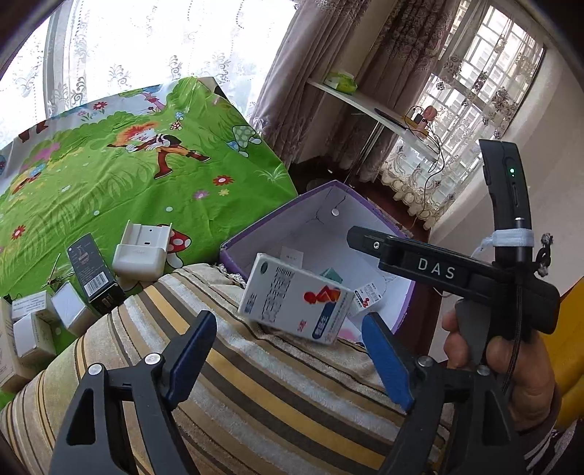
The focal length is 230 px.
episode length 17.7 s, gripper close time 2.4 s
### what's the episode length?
17.7 s

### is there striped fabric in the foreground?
yes, there is

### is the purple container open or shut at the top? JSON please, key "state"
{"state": "open"}

### Does the white carton at [296, 297] surpass 8 cm in width? (Y/N)
N

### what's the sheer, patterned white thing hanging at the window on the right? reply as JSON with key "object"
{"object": "curtain"}

